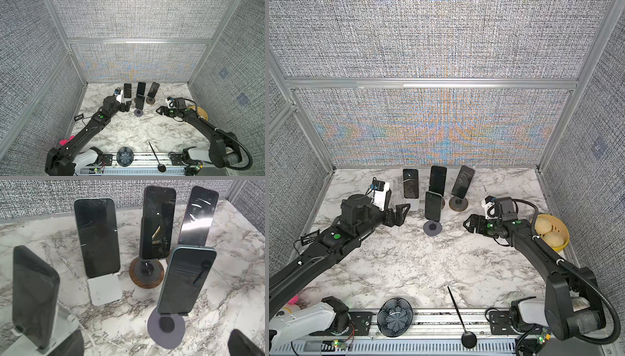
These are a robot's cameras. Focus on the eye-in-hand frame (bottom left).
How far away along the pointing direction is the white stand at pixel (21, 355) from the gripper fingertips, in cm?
9.9cm
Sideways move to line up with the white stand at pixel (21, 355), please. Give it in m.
left by 0.224m
